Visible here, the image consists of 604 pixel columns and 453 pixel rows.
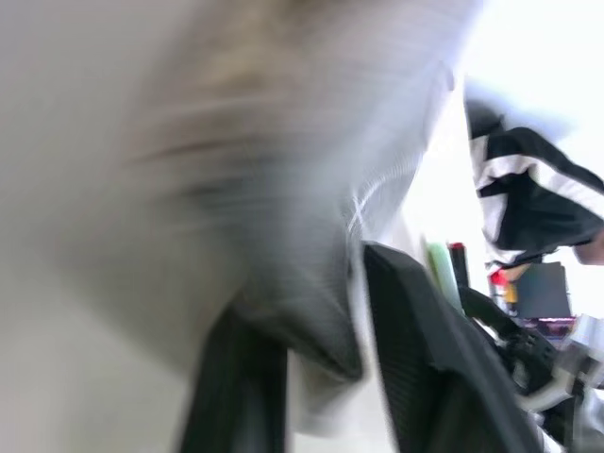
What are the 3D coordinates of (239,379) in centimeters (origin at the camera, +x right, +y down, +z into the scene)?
(-1.0, 2.4, 5.9)

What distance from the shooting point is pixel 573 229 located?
2.831 ft

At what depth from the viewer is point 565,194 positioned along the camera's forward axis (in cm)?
86.0

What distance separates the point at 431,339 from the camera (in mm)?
59

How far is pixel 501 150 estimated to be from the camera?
870 millimetres

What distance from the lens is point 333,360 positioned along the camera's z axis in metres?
0.072

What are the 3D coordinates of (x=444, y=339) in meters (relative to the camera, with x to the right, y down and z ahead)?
(0.023, 0.018, 0.059)

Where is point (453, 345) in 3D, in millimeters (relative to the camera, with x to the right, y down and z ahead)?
(24, 19, 58)

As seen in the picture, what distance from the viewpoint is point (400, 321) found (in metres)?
0.067

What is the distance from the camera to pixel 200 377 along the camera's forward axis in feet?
0.204

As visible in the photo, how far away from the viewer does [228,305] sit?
0.231 feet

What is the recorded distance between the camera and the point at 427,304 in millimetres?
65
